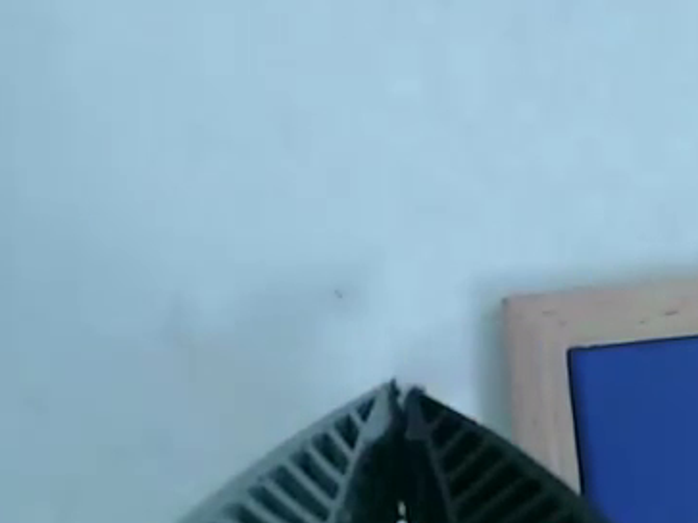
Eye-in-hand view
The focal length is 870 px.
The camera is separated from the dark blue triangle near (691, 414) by 14.3 centimeters.
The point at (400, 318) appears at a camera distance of 15.8 centimeters.
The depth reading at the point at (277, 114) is 16.5 centimeters.
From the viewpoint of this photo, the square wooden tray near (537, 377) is 15.2 centimeters away.
